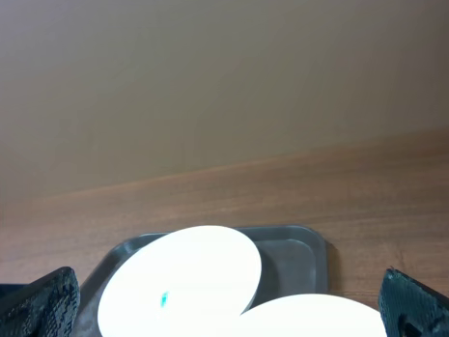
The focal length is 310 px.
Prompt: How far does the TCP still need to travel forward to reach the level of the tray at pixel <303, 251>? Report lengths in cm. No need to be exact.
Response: 22 cm.

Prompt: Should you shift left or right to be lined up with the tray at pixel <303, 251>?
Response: Right.

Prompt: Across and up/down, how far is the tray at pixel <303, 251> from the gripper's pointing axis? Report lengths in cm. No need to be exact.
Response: Right by 9 cm, down by 17 cm.

